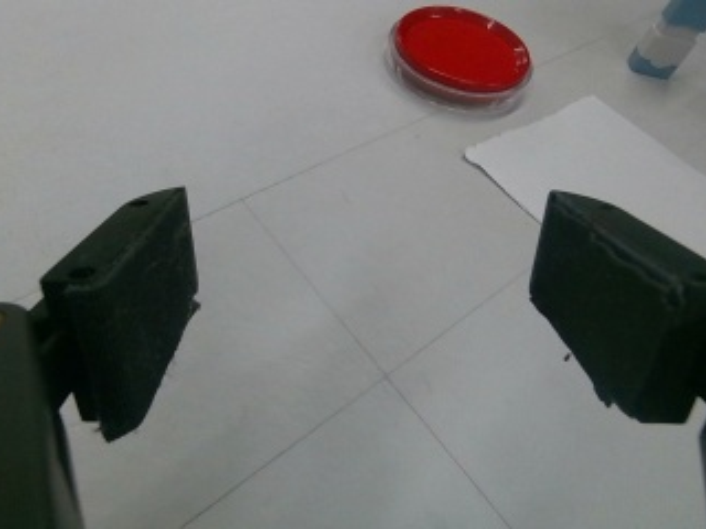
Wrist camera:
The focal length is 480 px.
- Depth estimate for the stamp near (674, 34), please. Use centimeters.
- 28.6 cm.
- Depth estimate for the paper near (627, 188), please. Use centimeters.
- 24.0 cm.
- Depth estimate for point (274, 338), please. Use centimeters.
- 16.4 cm.
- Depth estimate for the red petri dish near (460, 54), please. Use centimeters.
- 26.1 cm.
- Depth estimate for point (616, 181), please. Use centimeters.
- 24.1 cm.
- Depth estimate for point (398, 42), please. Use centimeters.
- 25.2 cm.
